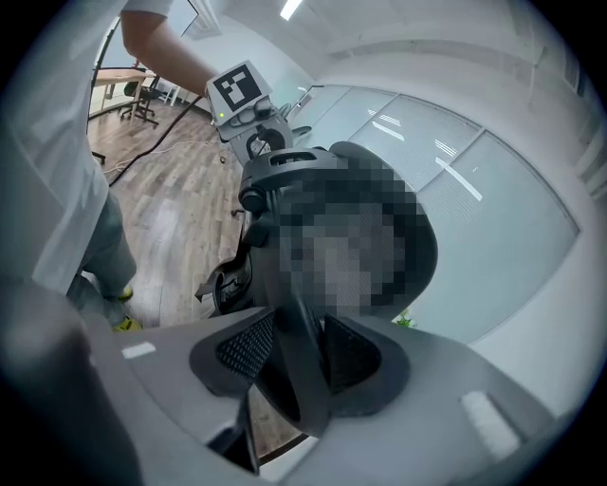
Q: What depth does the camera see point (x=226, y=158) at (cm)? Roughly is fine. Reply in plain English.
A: The z-distance from the camera to point (x=226, y=158) is 210 cm.
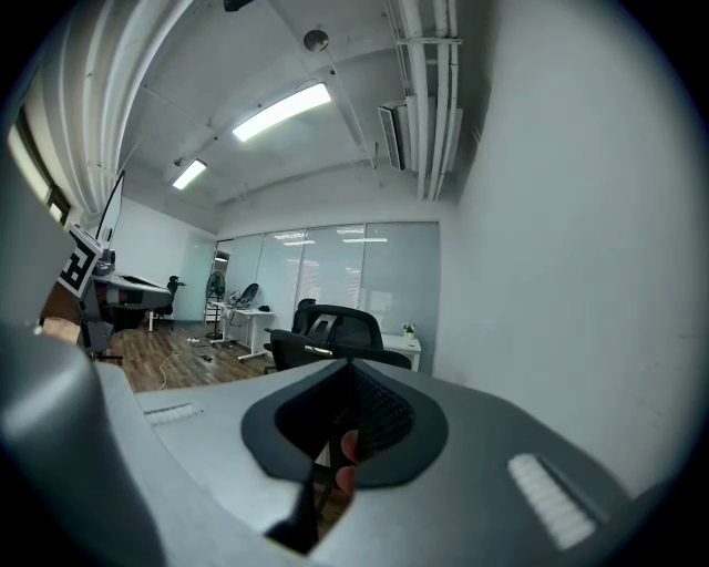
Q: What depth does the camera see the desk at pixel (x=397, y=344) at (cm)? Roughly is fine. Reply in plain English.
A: The z-distance from the camera to the desk at pixel (x=397, y=344) is 157 cm.
